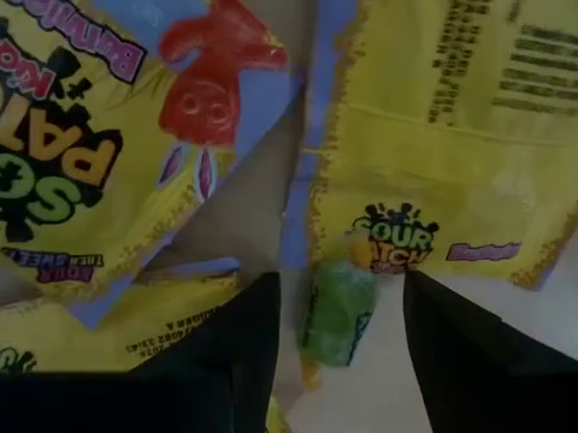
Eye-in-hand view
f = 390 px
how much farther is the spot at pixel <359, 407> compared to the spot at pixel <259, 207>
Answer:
By about 3.7 centimeters.
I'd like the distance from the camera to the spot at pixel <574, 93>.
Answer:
8.1 centimeters from the camera.
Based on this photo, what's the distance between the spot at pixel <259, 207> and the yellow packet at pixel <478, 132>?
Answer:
I'd say 5.2 centimeters.
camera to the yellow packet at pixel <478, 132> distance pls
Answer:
That's 8.5 centimeters.
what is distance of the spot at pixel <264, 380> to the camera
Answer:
Close to 8.1 centimeters.
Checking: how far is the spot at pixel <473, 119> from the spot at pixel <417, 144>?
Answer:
Roughly 1.3 centimeters in a straight line.
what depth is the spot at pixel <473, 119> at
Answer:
8.4 centimeters from the camera.
